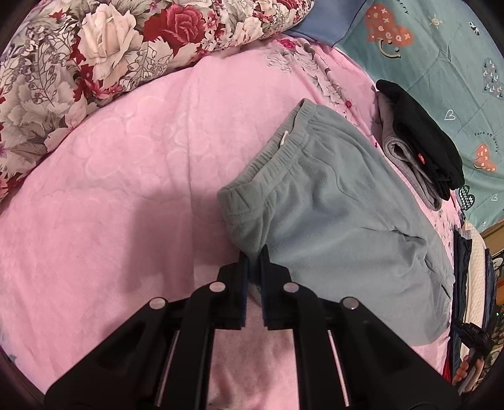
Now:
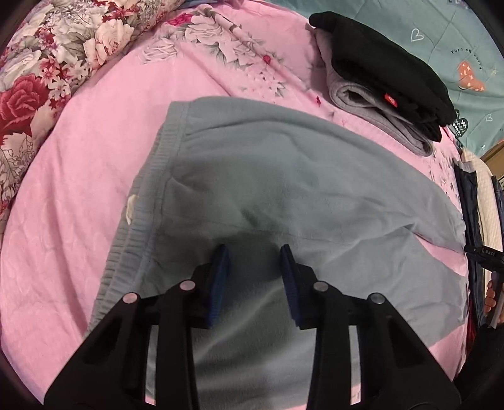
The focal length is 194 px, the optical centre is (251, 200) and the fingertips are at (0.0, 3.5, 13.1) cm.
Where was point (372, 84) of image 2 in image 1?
[412, 144]
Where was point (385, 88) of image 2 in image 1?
[420, 149]
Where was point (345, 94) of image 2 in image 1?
[392, 146]
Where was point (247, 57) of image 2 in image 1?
[335, 97]
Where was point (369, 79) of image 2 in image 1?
[411, 141]
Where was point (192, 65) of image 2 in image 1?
[303, 86]
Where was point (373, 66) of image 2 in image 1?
[416, 133]
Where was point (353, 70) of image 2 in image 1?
[404, 132]
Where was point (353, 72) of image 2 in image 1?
[404, 133]
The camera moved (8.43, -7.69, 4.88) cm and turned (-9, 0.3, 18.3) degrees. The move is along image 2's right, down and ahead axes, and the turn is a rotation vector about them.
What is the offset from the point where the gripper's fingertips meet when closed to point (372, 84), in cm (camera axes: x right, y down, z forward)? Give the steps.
In image 1: (412, 144)
Lens distortion: too large to triangulate
Depth by eye ≈ 16.0 cm
Right of the camera ≈ 13.8 cm
Down from the camera ≈ -13.3 cm
Offset = (right, down, depth) - fingertips = (13.8, -13.3, 16.0) - (0.0, 3.5, 13.1) = (13.8, -16.8, 2.9) cm
Would closing now pinch that exact spot? no
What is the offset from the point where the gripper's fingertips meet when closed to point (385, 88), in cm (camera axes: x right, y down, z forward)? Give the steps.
In image 1: (420, 149)
Lens distortion: too large to triangulate
Depth by eye ≈ 15.8 cm
Right of the camera ≈ 15.8 cm
Down from the camera ≈ -13.1 cm
Offset = (right, down, depth) - fingertips = (15.8, -13.1, 15.8) - (0.0, 3.5, 13.1) = (15.8, -16.6, 2.7) cm
Would closing now pinch that exact spot? no
